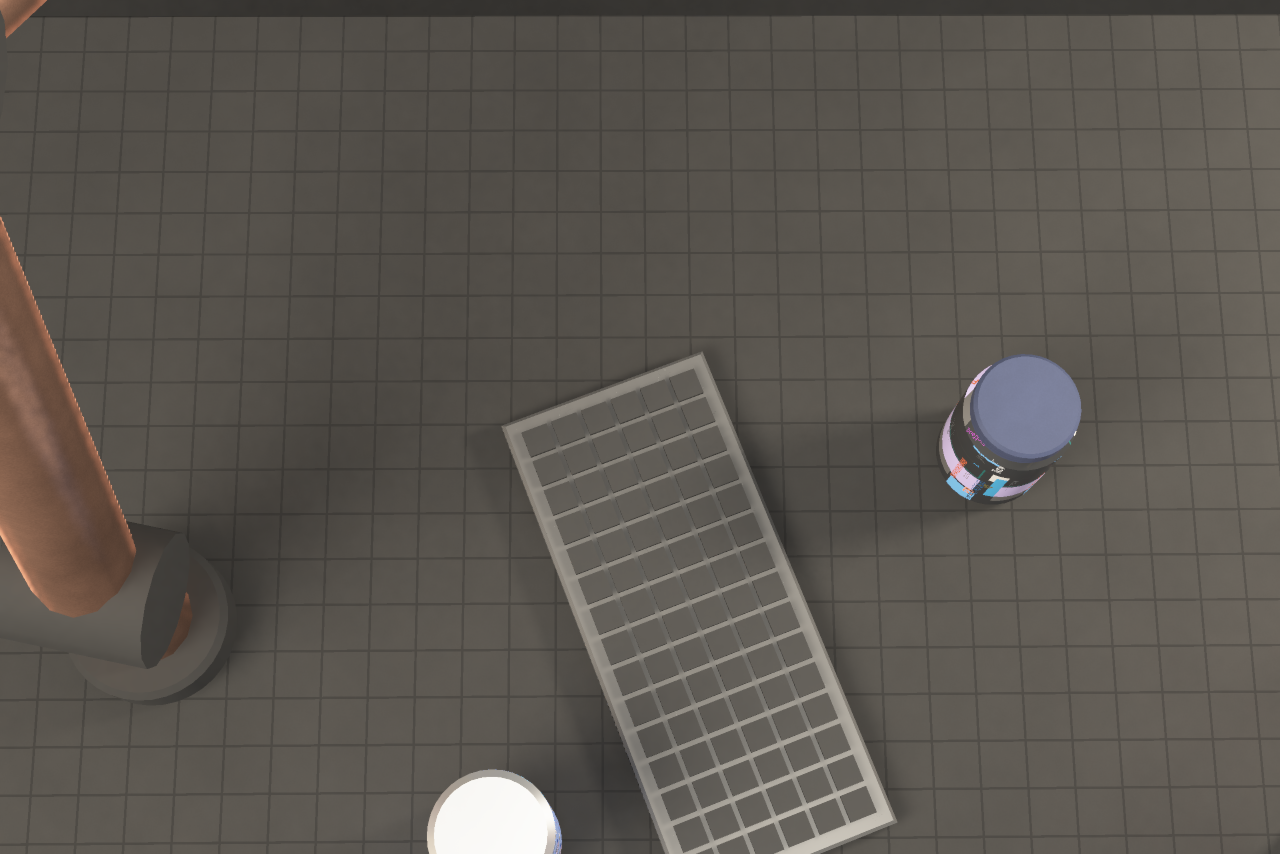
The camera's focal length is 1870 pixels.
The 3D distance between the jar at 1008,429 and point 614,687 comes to 10.6 inches.
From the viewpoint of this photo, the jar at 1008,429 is 40.1 inches away.
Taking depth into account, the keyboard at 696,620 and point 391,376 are 9.4 inches apart.
